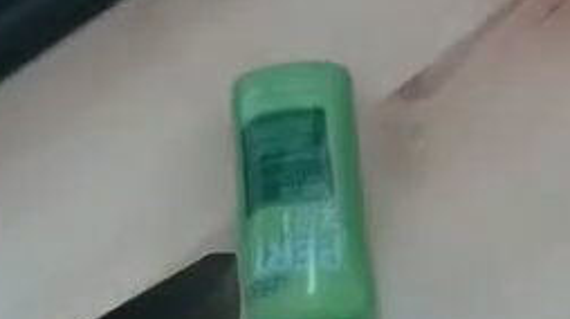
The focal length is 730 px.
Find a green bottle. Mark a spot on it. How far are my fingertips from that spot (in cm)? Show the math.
Where the fingertips would meet: pixel (433, 279), depth ≈ 11.0 cm
Green bottle: pixel (308, 293), depth ≈ 19.3 cm
Forward = object depth - fingertip depth = 19.3 - 11.0 = 8.3 cm
Right of the fingertips ≈ -2.5 cm
Down from the fingertips ≈ 1.8 cm
Straight-line distance = √(forward² + right² + down²) = √(8.3² + (-2.5)² + 1.8²) = 8.9 cm
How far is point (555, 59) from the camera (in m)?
0.25
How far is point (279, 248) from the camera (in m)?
0.20
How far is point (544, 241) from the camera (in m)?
0.22
